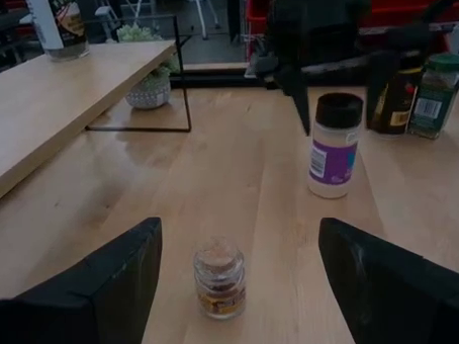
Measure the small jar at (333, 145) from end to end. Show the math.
Actual size ≈ 11.7 cm
Endpoints: (325, 198), (342, 93)
Size in pixels = √((342 − 325)² + (198 − 93)²) = 106 px
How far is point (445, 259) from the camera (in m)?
0.292
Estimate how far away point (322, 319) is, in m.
0.256
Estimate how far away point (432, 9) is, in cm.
55.9
